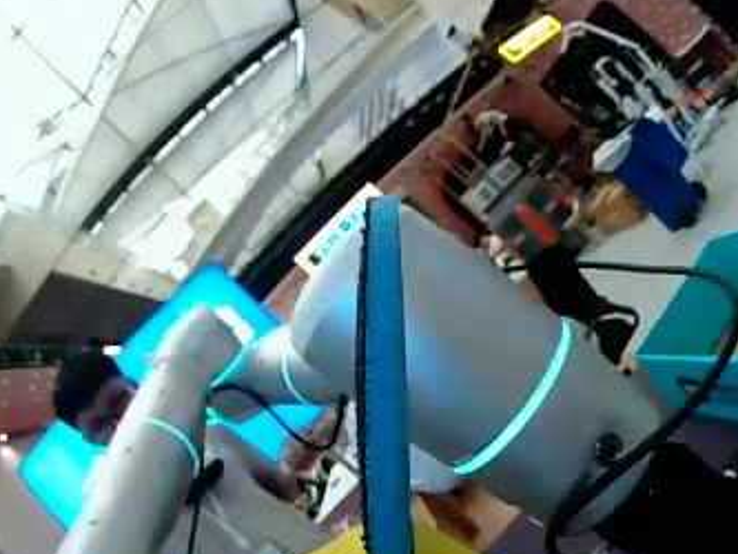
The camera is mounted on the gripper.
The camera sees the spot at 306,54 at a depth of 6.1 metres.
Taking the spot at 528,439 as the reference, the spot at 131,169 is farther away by 4.9 metres.
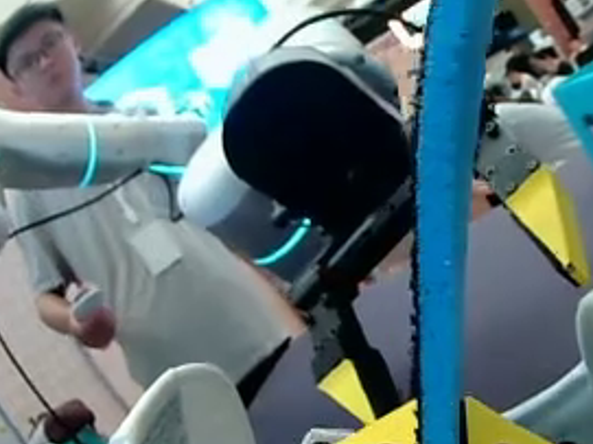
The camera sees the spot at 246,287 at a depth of 1.1 metres.
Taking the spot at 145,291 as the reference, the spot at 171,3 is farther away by 4.4 metres.
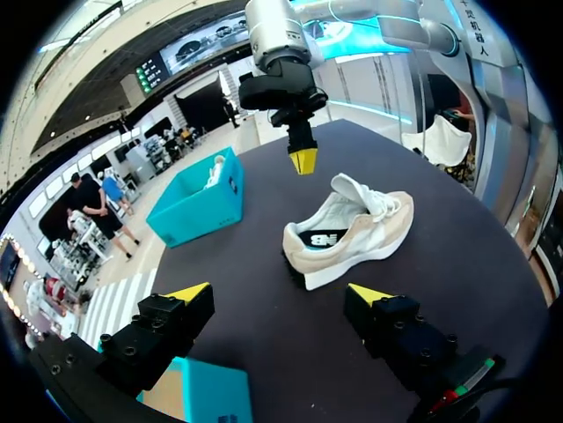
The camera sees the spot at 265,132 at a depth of 4.3 metres.
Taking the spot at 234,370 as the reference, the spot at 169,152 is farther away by 5.8 metres.
